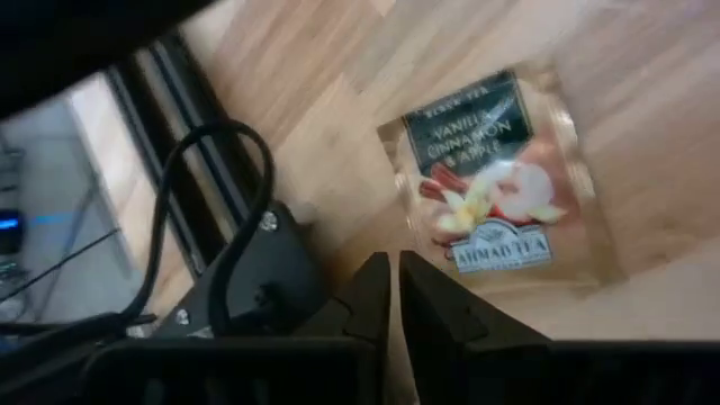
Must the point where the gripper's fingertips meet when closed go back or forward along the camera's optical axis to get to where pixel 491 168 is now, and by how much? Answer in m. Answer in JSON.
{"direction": "forward", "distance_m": 0.028}

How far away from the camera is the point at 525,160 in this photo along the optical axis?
129mm

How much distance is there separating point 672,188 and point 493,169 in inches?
2.08

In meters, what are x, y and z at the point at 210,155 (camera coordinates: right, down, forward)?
(-0.093, -0.031, 0.223)

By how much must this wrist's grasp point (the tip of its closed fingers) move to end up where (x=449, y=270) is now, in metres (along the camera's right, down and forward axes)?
(0.026, 0.008, 0.042)

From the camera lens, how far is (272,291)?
0.17 m

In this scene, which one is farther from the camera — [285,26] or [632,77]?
[285,26]

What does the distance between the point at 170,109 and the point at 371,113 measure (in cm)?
16.0

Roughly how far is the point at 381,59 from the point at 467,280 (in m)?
0.10

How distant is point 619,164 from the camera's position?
0.371 feet

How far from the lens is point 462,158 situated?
5.65 inches

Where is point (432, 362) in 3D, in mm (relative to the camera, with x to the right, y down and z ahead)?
(14, 31, 72)

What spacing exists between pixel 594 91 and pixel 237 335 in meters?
0.15

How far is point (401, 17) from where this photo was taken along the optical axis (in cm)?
15.3

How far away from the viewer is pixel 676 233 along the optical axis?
0.11m

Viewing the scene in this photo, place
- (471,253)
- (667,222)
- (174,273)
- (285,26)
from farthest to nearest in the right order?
(174,273)
(285,26)
(471,253)
(667,222)

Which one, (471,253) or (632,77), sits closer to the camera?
(632,77)

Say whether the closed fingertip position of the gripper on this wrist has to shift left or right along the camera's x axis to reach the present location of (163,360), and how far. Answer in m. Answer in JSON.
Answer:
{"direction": "left", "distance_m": 0.029}

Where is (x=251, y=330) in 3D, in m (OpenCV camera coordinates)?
(-0.045, 0.050, 0.146)

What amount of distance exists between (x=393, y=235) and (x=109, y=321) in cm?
11.1

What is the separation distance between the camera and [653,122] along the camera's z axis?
107 millimetres

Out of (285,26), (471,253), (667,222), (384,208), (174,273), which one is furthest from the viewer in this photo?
(174,273)

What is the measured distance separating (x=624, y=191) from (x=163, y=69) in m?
0.27

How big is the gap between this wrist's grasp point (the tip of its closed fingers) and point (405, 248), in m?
0.06

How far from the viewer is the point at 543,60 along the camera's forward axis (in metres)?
0.12

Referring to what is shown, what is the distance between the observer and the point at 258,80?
214 mm
